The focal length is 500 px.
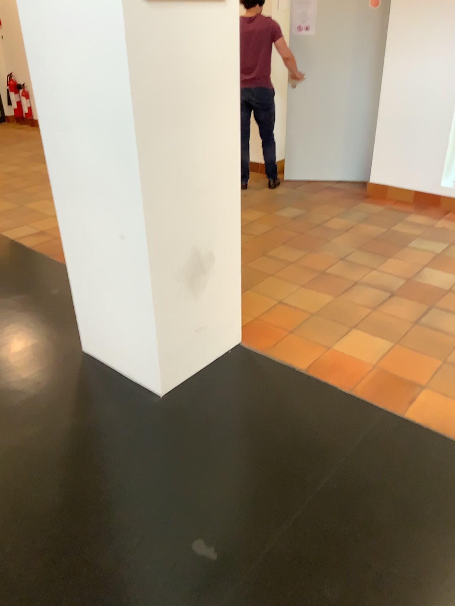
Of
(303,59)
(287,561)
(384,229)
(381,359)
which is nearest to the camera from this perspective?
(287,561)

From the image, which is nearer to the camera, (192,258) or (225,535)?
(225,535)

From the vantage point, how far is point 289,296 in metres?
3.12

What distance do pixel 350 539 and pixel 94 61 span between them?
6.09 feet

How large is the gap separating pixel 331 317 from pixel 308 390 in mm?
674

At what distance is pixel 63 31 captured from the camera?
180 centimetres

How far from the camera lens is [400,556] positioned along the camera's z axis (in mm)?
1622

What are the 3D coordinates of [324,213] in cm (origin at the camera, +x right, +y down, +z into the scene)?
(86, -73, 441)

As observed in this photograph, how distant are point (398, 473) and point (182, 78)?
169 centimetres

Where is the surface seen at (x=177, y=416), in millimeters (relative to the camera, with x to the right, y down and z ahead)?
(-215, 529, 2211)

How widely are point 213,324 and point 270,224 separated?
1875 mm

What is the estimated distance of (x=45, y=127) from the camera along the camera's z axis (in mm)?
2156

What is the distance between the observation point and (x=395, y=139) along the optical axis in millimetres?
4523

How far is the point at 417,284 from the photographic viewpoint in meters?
3.22

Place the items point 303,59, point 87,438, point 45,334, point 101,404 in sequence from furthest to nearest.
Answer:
point 303,59 > point 45,334 > point 101,404 > point 87,438

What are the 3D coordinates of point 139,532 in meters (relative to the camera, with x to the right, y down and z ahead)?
(-0.30, 0.80, 1.71)

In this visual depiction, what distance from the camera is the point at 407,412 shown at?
221cm

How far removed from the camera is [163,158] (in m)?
1.91

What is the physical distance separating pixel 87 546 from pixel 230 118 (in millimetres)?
1713

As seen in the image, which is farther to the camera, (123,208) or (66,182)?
(66,182)

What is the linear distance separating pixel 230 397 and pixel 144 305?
585 millimetres

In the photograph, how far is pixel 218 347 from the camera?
2.59 meters

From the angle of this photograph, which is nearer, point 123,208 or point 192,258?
point 123,208
